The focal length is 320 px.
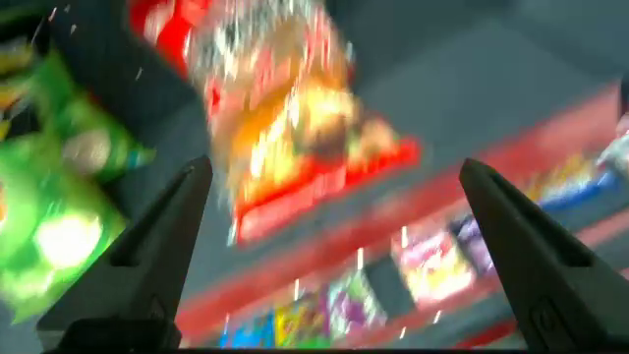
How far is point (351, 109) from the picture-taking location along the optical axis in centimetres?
25.1

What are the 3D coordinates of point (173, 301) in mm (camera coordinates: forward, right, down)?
(92, -40, 33)

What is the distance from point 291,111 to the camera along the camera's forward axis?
0.847ft

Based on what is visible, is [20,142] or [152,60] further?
[152,60]

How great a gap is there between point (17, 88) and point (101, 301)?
0.39 metres

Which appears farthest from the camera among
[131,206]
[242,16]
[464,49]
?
[131,206]

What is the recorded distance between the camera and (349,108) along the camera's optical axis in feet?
0.82

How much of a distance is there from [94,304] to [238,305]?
0.750ft

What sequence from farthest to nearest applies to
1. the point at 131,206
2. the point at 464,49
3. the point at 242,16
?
the point at 131,206
the point at 464,49
the point at 242,16

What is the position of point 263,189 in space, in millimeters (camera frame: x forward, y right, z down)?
(274, -42, 4)

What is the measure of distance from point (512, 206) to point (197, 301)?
25.7 cm

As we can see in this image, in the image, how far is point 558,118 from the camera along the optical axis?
24.9cm

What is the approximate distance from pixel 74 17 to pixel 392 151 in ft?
1.22

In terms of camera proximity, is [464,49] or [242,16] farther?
[464,49]

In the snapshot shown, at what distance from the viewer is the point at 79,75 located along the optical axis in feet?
1.28

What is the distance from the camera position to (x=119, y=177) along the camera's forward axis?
1.346ft

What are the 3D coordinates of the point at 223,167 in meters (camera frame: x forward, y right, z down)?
(0.293, -0.082, -0.015)

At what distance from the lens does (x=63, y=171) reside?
0.31 metres

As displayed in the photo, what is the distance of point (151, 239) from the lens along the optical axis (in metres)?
0.09

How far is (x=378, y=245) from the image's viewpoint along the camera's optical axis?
0.27 m

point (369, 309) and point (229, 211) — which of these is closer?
point (229, 211)

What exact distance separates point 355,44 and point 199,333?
349 millimetres

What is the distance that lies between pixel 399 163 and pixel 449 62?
5.17 inches
